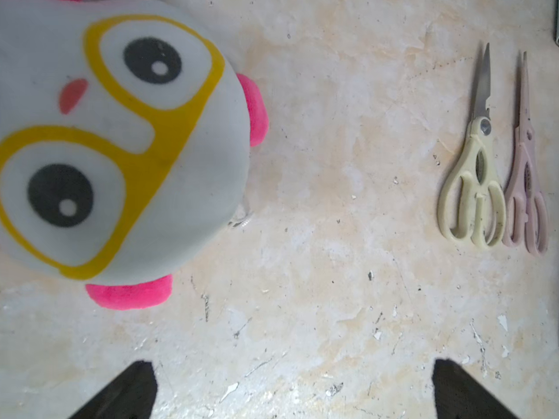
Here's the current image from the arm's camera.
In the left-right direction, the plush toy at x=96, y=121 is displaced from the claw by 6.9 centimeters to the left.
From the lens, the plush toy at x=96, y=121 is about 10.1 centimeters away.
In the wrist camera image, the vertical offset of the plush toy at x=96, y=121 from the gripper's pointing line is 6.7 centimeters up.
